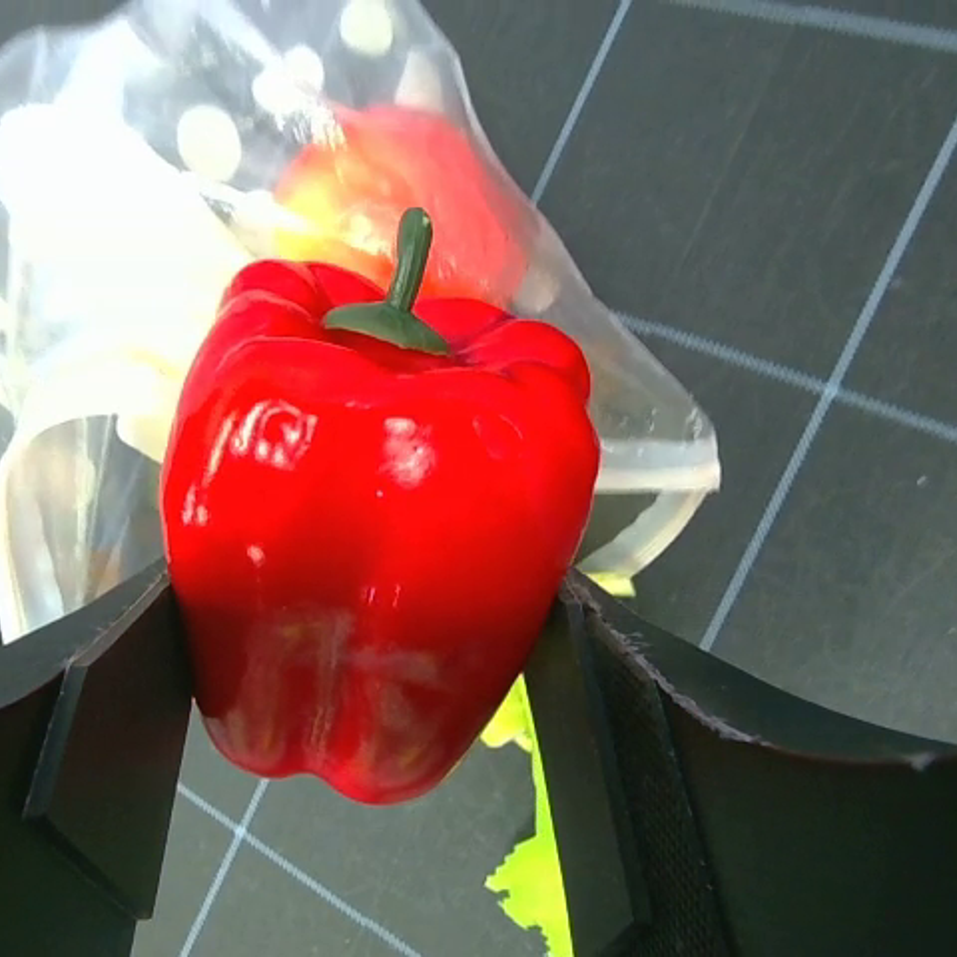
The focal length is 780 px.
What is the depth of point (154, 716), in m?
0.113
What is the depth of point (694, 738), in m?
0.070
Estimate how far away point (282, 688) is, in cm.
12.2
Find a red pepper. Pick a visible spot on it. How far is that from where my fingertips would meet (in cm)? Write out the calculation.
Where the fingertips would meet: at (363, 572), depth ≈ 14.9 cm
Red pepper: at (381, 469), depth ≈ 10.3 cm
Forward = object depth − fingertip depth = 10.3 − 14.9 = -4.6 cm
Right of the fingertips ≈ 0.3 cm
Down from the fingertips ≈ -1.9 cm
Distance = √(forward² + right² + down²) = √((-4.6)² + 0.3² + (-1.9)²) = 5.0 cm
